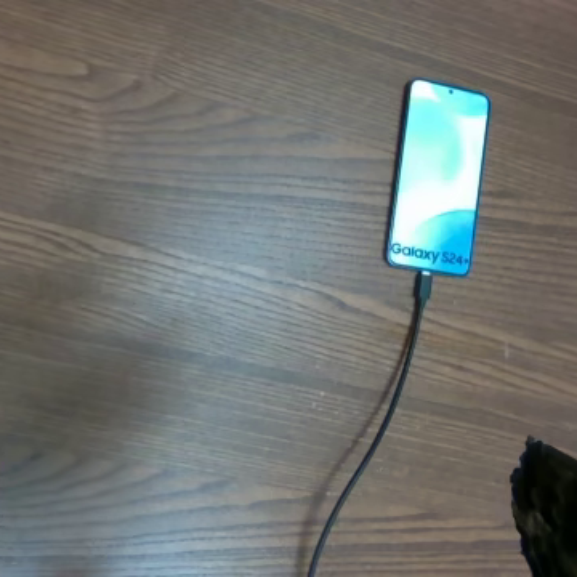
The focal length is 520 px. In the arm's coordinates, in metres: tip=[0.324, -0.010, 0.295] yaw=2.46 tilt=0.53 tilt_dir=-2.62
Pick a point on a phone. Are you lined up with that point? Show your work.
Phone: at (439, 178)
Where the gripper would land: (151, 348)
Offset right in the picture ≈ 0.232 m
Offset up in the picture ≈ 0.141 m
Picture right, in the arm's axes = (cos(yaw), sin(yaw)) = (cos(2.46), sin(2.46)) = (-0.777, 0.630)
Picture up, in the arm's axes = (-sin(yaw), cos(yaw)) = (-0.630, -0.777)
Move = offset right * picture right + offset up * picture up = 0.232 * (-0.777, 0.630) + 0.141 * (-0.630, -0.777) = (-0.269, 0.037) m
Goal = tip + move = (0.324, -0.010) + (-0.269, 0.037) = (0.055, 0.027) m
Distance to move = sqrt((-0.269)^2 + 0.037^2) = 0.272 m
Lined up (within 0.02 m)? 0.272 >= 0.02, so no
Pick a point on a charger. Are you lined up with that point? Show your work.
Charger: at (404, 377)
Where the gripper would land: (151, 348)
Offset right in the picture ≈ 0.204 m
Offset up in the picture ≈ -0.023 m
Picture right, in the arm's axes = (cos(yaw), sin(yaw)) = (cos(2.46), sin(2.46)) = (-0.777, 0.630)
Picture up, in the arm's axes = (-sin(yaw), cos(yaw)) = (-0.630, -0.777)
Move = offset right * picture right + offset up * picture up = 0.204 * (-0.777, 0.630) + (-0.023) * (-0.630, -0.777) = (-0.144, 0.146) m
Goal = tip + move = (0.324, -0.010) + (-0.144, 0.146) = (0.180, 0.136) m
Distance to move = sqrt((-0.144)^2 + 0.146^2) = 0.205 m
Lined up (within 0.02 m)? 0.205 >= 0.02, so no
